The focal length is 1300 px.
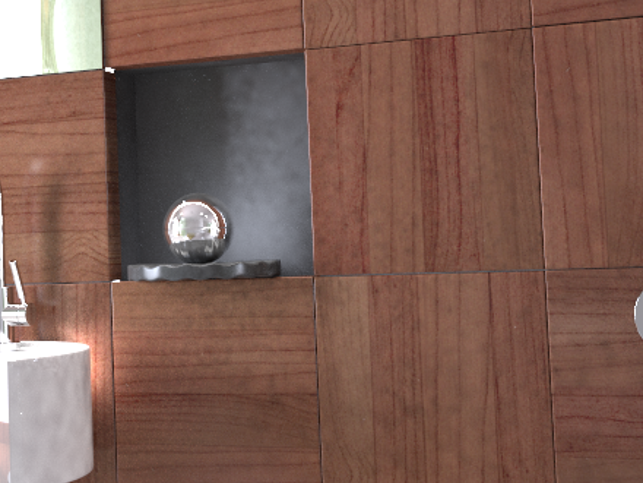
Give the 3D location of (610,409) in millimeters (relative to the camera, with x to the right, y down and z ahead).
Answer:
(363, 211, 1696)

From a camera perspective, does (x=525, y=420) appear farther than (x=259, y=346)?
No

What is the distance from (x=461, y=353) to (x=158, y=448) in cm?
47

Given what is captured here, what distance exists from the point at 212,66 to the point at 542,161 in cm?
55

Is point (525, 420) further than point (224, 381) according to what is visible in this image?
No

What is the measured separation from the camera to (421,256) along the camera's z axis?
5.81 feet

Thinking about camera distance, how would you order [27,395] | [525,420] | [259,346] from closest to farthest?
[27,395]
[525,420]
[259,346]

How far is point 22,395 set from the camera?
5.31ft

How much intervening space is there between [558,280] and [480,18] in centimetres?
36

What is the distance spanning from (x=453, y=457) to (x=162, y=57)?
70 centimetres

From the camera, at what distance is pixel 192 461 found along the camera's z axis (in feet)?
6.15

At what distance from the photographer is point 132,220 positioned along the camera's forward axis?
6.56 ft

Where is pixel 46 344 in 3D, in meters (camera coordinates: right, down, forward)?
(-0.41, 0.15, 1.92)

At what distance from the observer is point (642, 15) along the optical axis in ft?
5.50

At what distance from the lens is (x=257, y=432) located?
1844 mm

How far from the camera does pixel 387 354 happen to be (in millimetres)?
1786

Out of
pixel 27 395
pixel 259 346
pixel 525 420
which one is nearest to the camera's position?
pixel 27 395

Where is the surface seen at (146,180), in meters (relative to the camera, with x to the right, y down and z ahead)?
(-0.27, -0.10, 2.02)

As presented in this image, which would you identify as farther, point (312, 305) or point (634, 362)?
point (312, 305)

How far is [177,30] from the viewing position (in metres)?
1.88

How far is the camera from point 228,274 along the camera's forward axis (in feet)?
5.80

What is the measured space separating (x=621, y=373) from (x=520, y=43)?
445 mm

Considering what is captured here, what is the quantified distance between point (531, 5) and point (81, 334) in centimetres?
81
